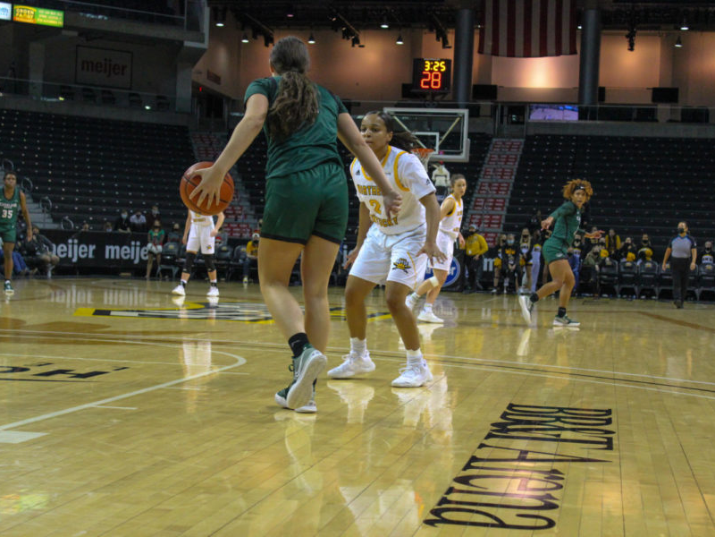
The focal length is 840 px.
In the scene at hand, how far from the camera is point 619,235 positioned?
2398cm

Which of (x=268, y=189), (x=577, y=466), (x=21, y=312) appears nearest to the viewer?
(x=577, y=466)

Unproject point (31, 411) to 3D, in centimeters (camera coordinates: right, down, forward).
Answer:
(-152, 66, 392)

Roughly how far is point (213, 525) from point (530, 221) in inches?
835

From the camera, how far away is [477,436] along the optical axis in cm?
371

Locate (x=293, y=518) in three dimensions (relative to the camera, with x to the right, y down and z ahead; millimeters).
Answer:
(-186, 728, 2451)

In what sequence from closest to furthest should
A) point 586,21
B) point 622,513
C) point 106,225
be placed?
point 622,513 < point 106,225 < point 586,21

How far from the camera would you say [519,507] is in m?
2.64

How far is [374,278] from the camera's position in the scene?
17.8 feet

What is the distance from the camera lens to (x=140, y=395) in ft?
14.6

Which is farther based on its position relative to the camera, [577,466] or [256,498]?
[577,466]

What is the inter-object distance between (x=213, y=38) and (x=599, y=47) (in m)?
15.9

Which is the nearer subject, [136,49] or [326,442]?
[326,442]

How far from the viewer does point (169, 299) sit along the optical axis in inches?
502

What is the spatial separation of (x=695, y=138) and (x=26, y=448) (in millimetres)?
30108

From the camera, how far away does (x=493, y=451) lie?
3.41 metres

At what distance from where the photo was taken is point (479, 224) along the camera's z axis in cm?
2596

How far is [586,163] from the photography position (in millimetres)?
28412

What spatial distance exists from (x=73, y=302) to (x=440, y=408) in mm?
8171

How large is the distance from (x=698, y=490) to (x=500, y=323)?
789 centimetres

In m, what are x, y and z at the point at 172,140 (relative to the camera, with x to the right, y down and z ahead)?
(-6.78, -4.71, 30.93)

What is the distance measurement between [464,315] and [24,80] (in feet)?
73.4

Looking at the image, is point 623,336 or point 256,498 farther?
point 623,336
